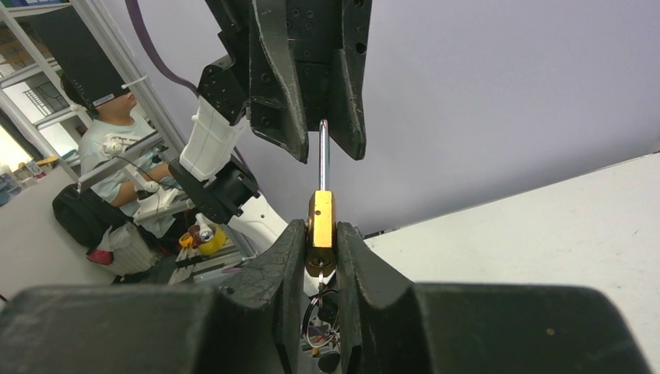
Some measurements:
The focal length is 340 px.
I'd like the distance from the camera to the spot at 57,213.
The spot at 57,213 sits about 2122 mm away.

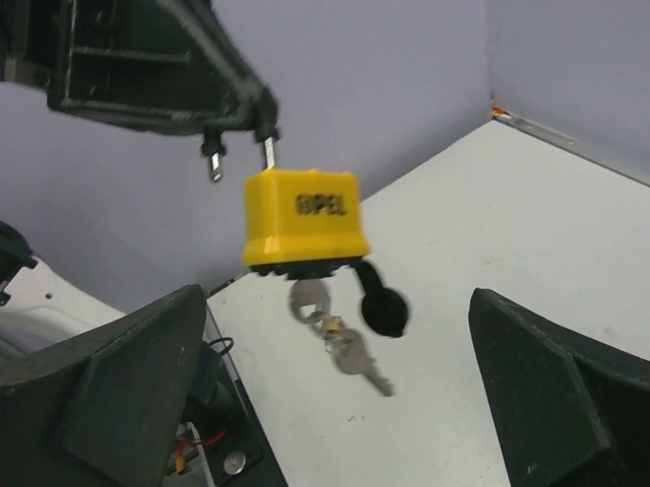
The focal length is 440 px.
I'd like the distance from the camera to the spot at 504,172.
The spot at 504,172 sits about 806 mm away.

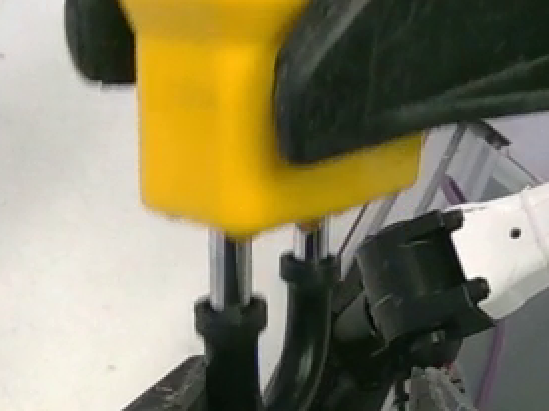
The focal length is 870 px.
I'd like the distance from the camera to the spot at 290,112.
The spot at 290,112 sits about 98 mm away.

